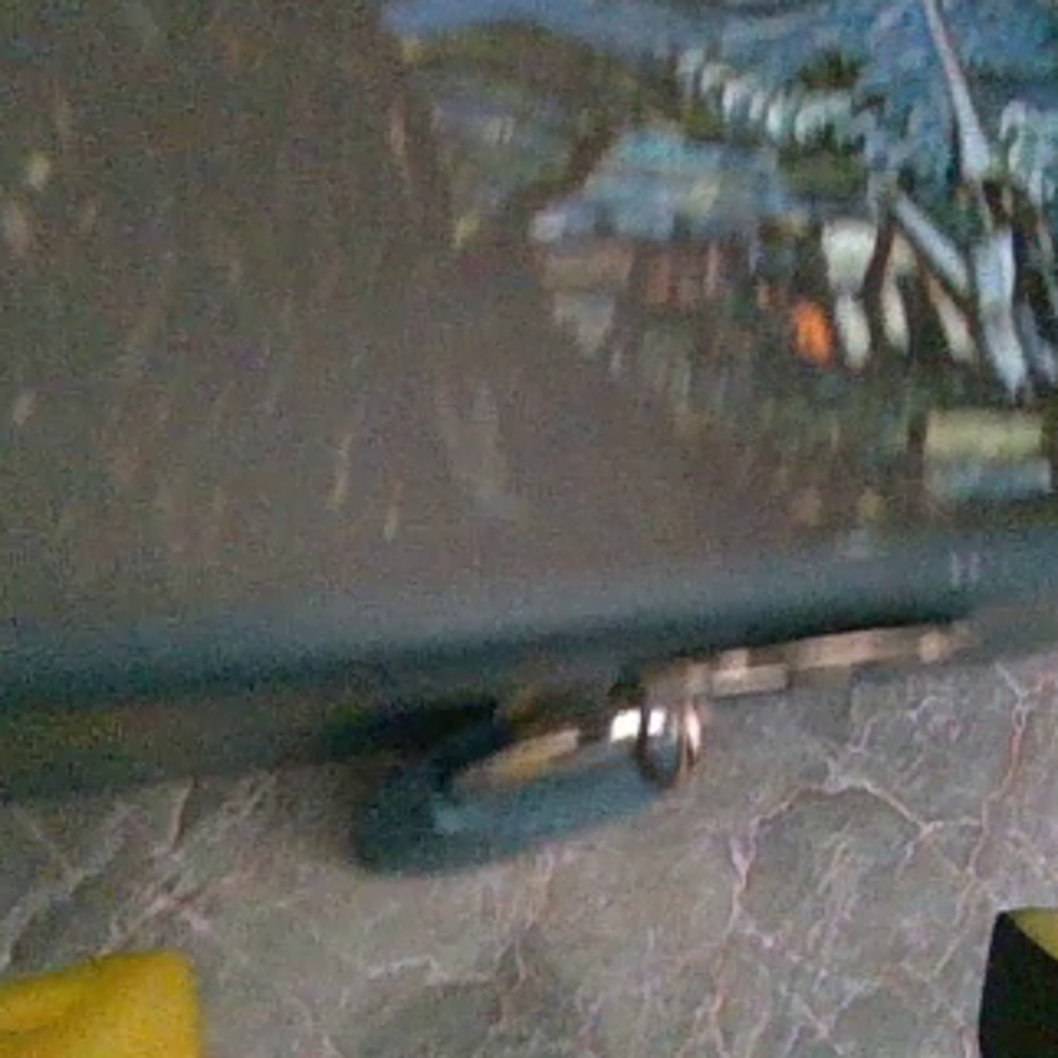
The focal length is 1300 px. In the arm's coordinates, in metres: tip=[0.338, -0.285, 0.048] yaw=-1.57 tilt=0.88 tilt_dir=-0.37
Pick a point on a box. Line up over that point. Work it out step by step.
Box: at (918, 205)
Spot straight below the gripper: (446, 979)
Error right in the image ≈ 0.004 m
Error up in the image ≈ 0.041 m
Image right, in the arm's axes = (cos(yaw), sin(yaw)) = (cos(-1.57), sin(-1.57)) = (0.001, -1.000)
Image up, in the arm's axes = (-sin(yaw), cos(yaw)) = (1.000, 0.001)
Move = error right × image right + error up × image up = 0.004 × (0.001, -1.000) + 0.041 × (1.000, 0.001) = (0.041, -0.004) m
New position = tip + move = (0.338, -0.285) + (0.041, -0.004) = (0.379, -0.289) m
Distance to move = √(0.041² + (-0.004)²) = 0.041 m
Lined up to begin with (within 0.02 m)? 0.041 ≥ 0.02, so no
